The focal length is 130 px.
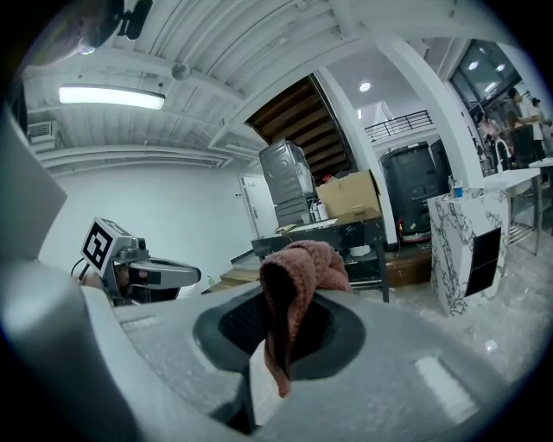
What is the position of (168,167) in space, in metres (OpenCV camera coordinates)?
(-2.134, -0.956, 2.011)

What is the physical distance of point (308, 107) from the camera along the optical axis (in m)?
1.749

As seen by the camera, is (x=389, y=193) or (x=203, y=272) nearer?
(x=389, y=193)

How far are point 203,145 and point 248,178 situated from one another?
1520 mm

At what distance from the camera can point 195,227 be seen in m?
2.279

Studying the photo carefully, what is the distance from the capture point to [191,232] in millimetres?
2191

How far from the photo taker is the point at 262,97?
1462mm

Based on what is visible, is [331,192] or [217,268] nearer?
[331,192]

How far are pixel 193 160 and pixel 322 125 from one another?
2.663 meters

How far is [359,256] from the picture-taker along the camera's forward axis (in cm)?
131.3

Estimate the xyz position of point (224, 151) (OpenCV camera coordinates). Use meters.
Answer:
(-1.223, -1.470, 2.628)

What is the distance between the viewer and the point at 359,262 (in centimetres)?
111.5

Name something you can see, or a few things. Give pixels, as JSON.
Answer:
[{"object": "cloth", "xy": [298, 274]}]

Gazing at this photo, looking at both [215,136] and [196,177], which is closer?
[215,136]

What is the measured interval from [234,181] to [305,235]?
2938mm

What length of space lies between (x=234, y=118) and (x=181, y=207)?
1.825 metres

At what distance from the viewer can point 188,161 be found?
88.77 inches

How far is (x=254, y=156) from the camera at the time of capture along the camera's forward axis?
3.022 meters
